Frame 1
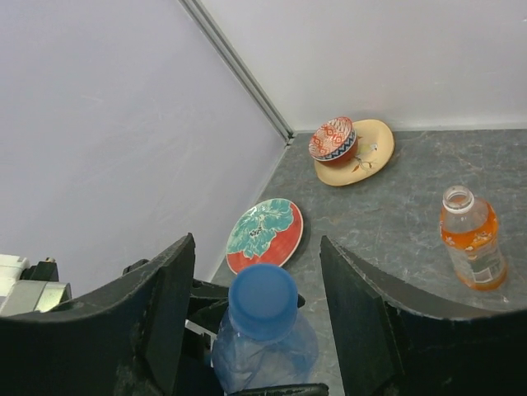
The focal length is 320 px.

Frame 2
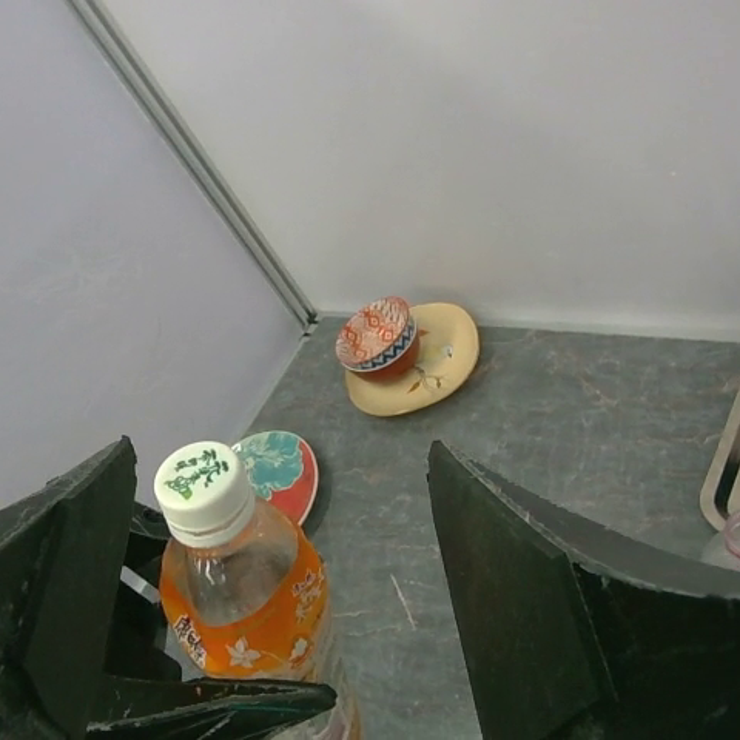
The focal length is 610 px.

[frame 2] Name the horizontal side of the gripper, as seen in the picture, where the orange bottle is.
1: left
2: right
1
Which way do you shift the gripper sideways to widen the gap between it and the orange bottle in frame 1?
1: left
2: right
1
